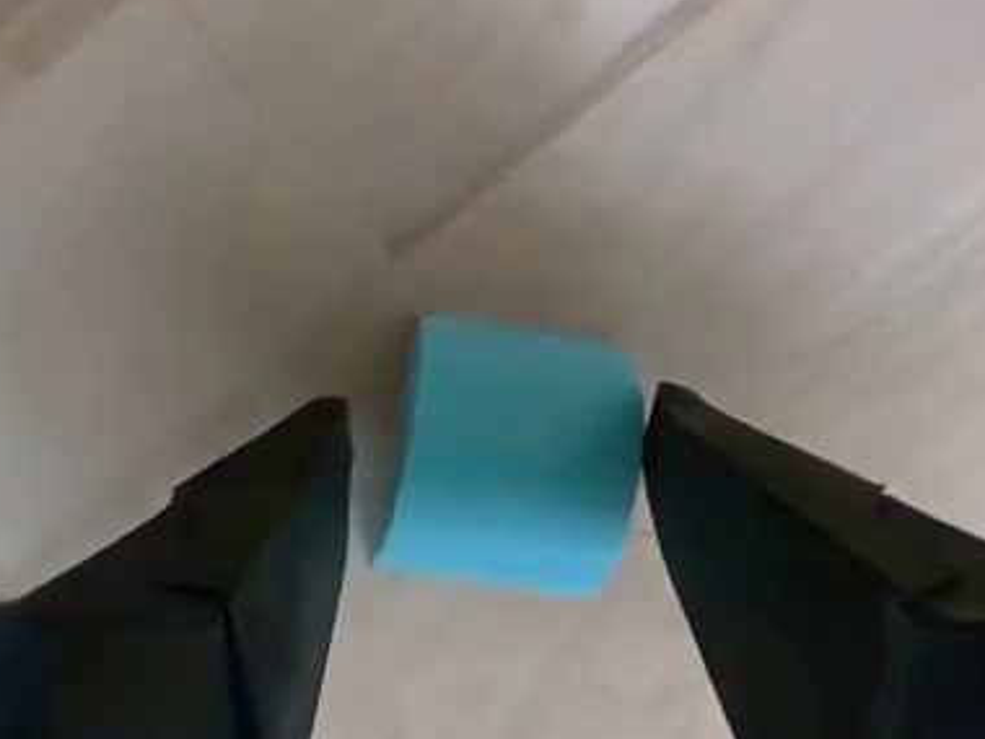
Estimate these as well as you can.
Do you know how wide the cyan half-round block is? Tell me briefly.
Just about 2.8 centimeters.

Work out how far the cyan half-round block is from the camera's viewpoint. Tell me briefly.
Around 9.9 centimeters.

